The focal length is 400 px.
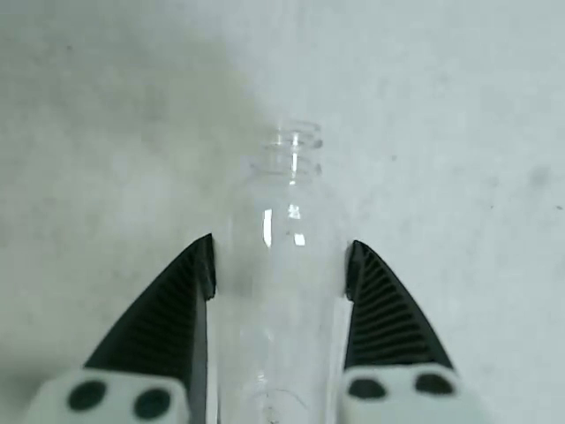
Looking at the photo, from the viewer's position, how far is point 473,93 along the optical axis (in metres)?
0.153

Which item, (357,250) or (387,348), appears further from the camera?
(357,250)

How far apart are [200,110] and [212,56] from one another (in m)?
0.020

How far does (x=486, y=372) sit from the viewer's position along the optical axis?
20.2 centimetres

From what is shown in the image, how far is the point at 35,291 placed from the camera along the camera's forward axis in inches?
7.34

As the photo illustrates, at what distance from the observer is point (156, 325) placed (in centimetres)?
9.5

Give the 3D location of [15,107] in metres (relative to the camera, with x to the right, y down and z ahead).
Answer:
(-0.106, -0.041, 0.155)

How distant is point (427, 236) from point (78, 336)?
0.173 m

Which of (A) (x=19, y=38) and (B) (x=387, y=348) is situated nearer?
(B) (x=387, y=348)

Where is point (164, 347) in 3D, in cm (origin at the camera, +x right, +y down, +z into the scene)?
(-2.8, 3.0, 8.9)

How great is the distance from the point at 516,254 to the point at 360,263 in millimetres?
96

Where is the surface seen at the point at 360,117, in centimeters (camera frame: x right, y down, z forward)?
(2.8, -3.7, 15.6)

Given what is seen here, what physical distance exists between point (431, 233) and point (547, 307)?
7.1 cm

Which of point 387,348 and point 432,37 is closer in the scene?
point 387,348

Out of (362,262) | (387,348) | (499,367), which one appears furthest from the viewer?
(499,367)

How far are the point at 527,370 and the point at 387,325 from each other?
6.00 inches

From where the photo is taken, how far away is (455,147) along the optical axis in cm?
16.1

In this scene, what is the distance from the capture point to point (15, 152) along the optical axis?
0.161m

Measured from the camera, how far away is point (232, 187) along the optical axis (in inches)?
6.52

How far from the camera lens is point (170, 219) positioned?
0.565 ft

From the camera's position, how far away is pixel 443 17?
143 mm

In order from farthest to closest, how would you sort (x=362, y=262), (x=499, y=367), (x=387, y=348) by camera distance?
(x=499, y=367) → (x=362, y=262) → (x=387, y=348)

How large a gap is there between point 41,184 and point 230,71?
9.2 centimetres
